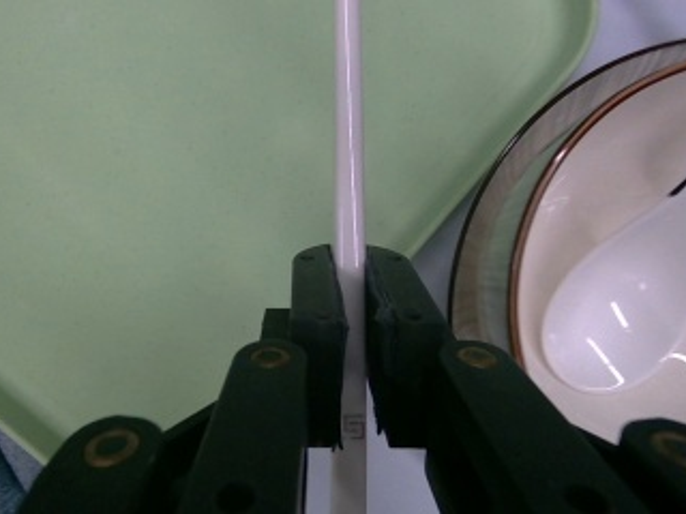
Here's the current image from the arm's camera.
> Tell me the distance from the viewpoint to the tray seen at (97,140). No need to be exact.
169 millimetres
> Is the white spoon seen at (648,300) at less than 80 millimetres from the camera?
No
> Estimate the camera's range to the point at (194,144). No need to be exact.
172 millimetres
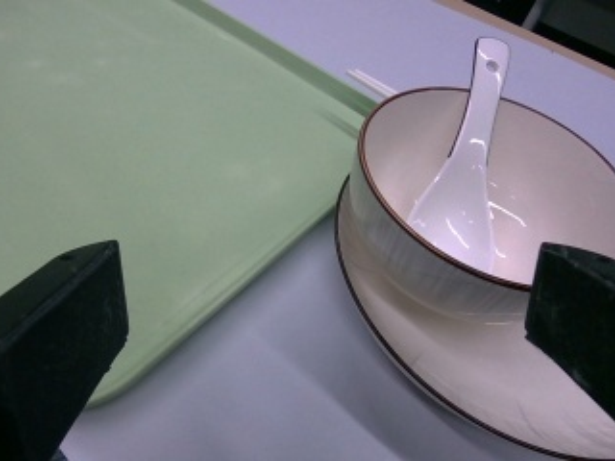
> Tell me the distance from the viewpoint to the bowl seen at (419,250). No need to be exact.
145 millimetres
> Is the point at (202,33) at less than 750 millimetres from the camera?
Yes
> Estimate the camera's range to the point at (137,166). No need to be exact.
235 millimetres
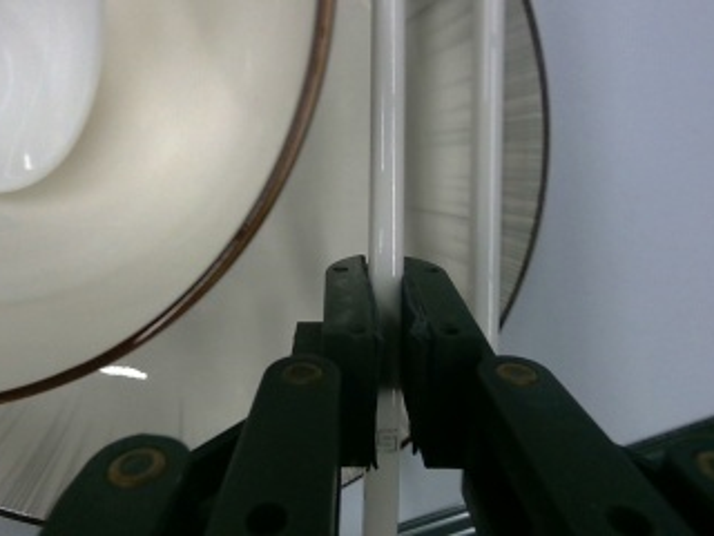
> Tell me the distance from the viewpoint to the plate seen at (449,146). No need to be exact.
123 millimetres
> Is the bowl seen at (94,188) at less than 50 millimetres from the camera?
No
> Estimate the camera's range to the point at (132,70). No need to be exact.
108 millimetres
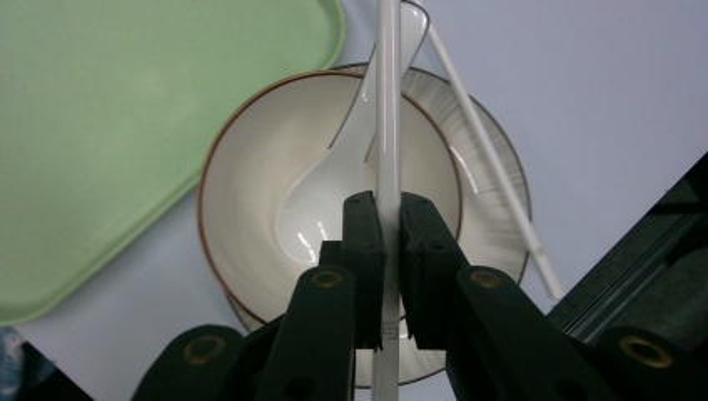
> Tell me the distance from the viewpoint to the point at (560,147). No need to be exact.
251 millimetres
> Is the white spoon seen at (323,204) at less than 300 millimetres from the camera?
Yes
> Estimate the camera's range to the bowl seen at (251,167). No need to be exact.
178 millimetres
